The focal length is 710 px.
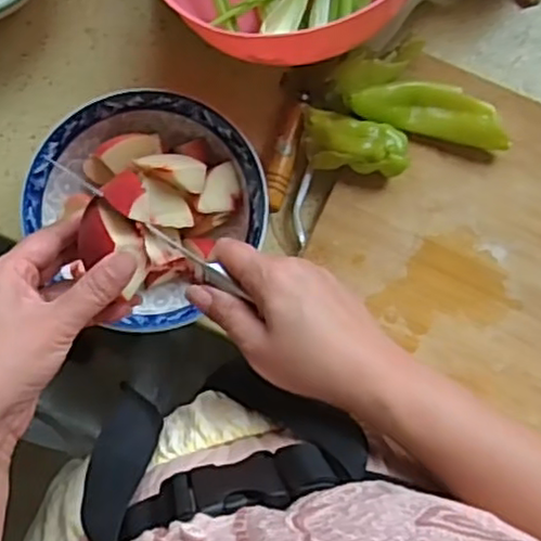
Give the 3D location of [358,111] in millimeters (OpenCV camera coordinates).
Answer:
(65, -118, 525)

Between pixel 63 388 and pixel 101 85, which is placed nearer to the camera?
pixel 101 85

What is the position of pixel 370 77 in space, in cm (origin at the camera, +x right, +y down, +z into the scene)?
(7.6, -14.7, 53.7)

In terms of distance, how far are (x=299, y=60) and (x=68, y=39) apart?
20.9cm

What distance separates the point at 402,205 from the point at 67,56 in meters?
0.295

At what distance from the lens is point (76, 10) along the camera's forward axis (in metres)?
0.561

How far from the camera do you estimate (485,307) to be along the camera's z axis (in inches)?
21.82

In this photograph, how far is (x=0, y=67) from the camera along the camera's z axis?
1.821ft

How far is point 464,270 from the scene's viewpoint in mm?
555

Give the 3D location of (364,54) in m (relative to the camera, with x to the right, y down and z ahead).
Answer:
(0.074, -0.169, 0.551)

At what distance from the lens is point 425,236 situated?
550 mm

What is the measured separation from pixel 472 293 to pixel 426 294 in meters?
0.035

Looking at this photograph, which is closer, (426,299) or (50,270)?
(50,270)

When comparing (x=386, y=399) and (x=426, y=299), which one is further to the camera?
(x=426, y=299)

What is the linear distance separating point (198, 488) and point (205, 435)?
75 mm

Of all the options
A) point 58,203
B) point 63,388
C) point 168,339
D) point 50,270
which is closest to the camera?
point 50,270

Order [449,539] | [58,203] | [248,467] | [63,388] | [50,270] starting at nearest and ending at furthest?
[449,539] → [248,467] → [50,270] → [58,203] → [63,388]

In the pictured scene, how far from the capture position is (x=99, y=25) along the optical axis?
0.563 meters

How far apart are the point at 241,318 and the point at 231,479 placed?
0.311ft

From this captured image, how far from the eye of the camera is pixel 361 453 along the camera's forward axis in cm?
37.6

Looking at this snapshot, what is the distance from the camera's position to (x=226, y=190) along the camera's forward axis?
0.523m

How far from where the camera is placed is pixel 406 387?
1.214ft

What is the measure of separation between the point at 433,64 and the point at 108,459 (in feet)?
1.257
